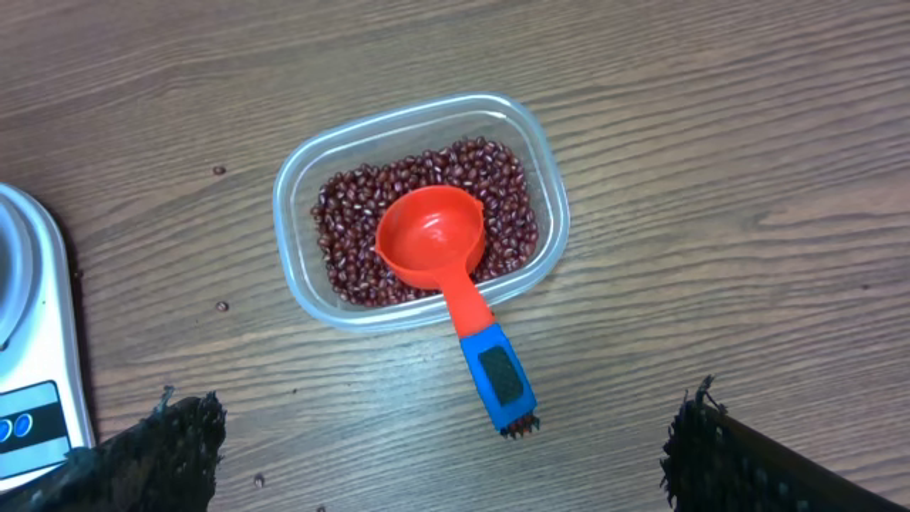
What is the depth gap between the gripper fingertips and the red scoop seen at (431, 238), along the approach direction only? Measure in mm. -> approximately 198 mm
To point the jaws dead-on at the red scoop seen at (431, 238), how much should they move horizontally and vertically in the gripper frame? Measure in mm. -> 14 mm left, 41 mm down
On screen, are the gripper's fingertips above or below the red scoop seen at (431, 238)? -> below
